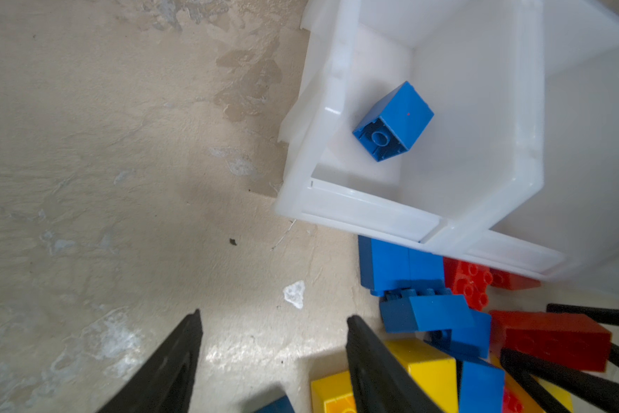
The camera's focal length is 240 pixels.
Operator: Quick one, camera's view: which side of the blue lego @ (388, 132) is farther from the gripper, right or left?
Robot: right
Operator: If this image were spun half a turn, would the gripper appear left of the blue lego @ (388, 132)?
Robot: no
